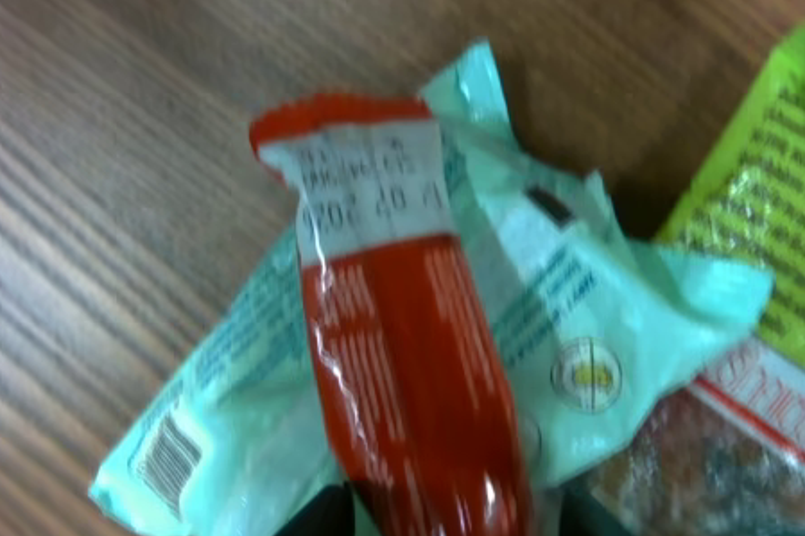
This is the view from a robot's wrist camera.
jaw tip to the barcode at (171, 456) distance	6 cm.
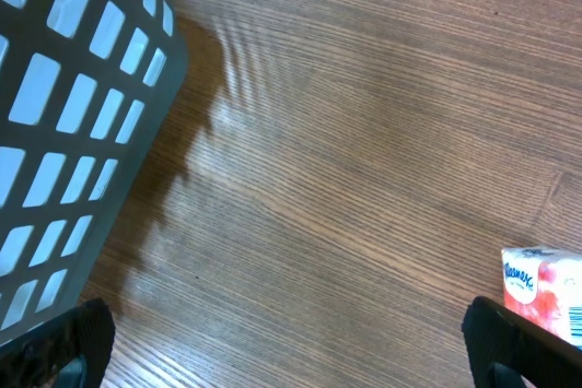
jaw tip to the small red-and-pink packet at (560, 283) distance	14 cm.
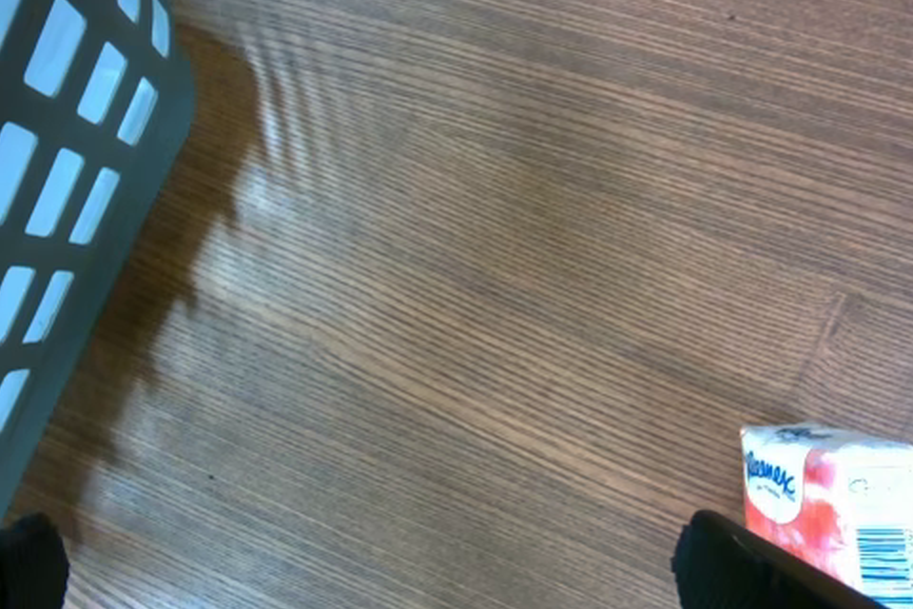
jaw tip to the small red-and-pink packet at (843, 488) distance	14 cm.
